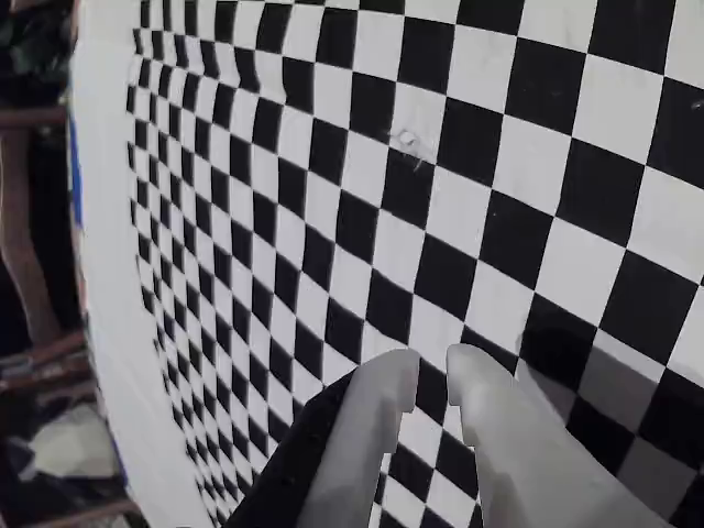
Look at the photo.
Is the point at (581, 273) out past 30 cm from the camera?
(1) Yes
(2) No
2

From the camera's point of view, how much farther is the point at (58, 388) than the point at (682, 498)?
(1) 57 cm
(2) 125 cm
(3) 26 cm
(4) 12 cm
2

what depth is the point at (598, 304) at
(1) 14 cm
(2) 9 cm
1

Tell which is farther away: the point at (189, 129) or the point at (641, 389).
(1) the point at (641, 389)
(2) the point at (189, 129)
2

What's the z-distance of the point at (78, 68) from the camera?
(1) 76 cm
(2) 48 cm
2

